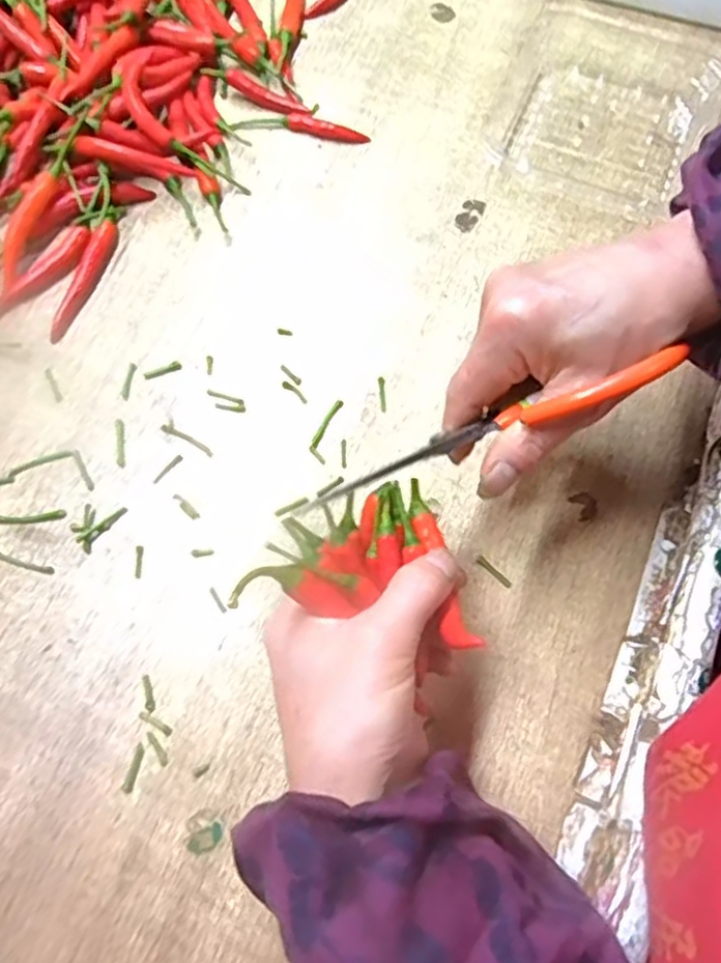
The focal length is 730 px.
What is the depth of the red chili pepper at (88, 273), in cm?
43.2
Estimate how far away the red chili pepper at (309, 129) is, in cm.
47.0
